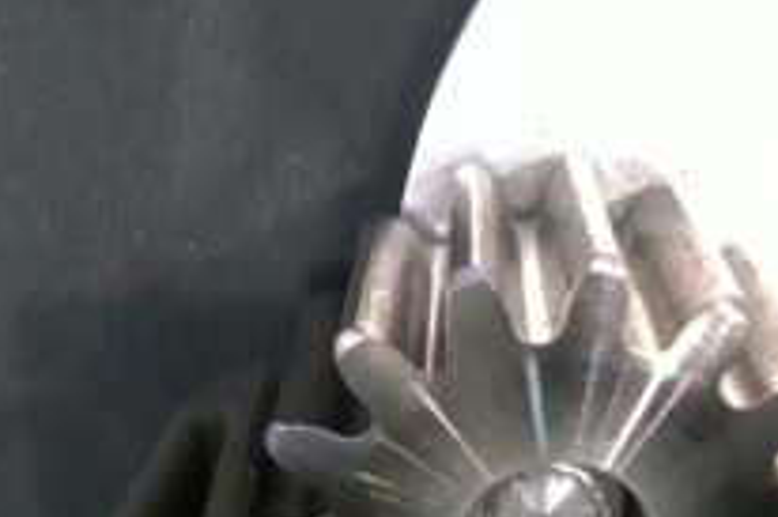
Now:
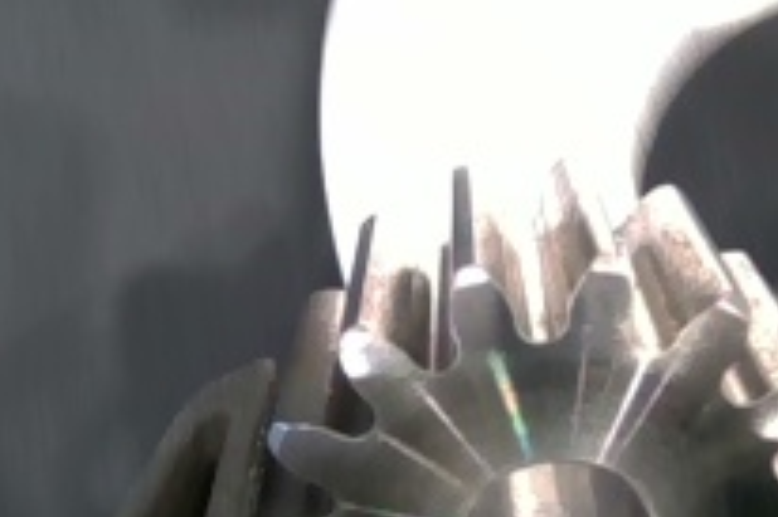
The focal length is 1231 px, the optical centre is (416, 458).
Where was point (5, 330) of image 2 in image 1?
out of view
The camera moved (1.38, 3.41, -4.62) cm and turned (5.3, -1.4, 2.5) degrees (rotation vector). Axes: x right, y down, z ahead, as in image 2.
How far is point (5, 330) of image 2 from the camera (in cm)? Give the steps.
Same point in image 1: out of view, so can't triangulate
Depth by eye: about 19.4 cm
